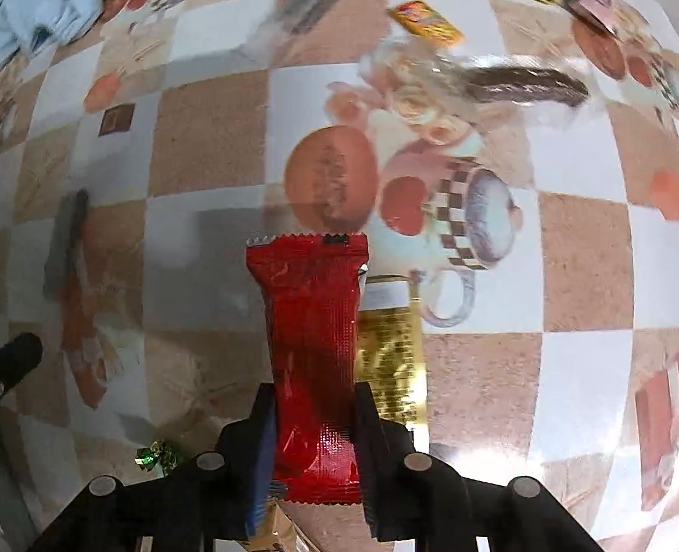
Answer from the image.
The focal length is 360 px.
Q1. What's the depth to the spot at (x=597, y=379)?
A1. 13.3 cm

Q2. The small green foil sweet at (x=158, y=454) is how far from the camera?
A2. 14.4 cm

Q3. What's the range from the camera to the spot at (x=426, y=420)?
A3. 13.2 cm

Q4. How far away does the spot at (x=184, y=354) sit from the point where this was shot?
A4. 14.6 cm

Q5. Along the viewing direction, how far away is the spot at (x=456, y=28)?
A5. 14.1 cm

Q6. I'd like the distance from the camera to the spot at (x=20, y=208).
A6. 15.8 cm

Q7. Give me the range from the camera to the spot at (x=415, y=462).
A7. 7.1 cm

Q8. What's the z-distance of the spot at (x=352, y=218) from the camera?
A8. 14.4 cm

